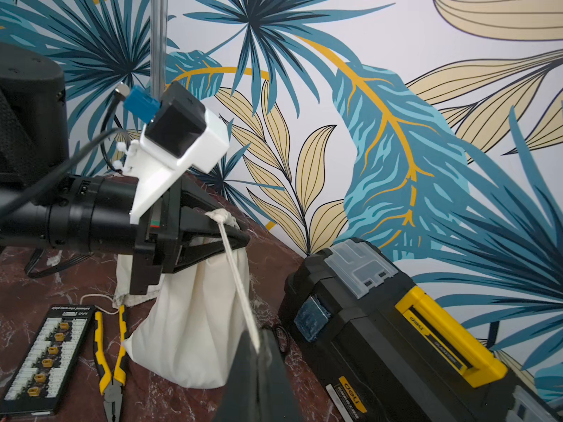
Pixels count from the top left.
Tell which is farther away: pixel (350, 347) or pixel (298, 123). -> pixel (298, 123)
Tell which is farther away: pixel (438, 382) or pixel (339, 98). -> pixel (339, 98)
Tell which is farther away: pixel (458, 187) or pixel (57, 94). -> pixel (458, 187)
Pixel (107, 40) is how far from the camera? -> about 0.571 m
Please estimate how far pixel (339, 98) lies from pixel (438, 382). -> about 0.480 m
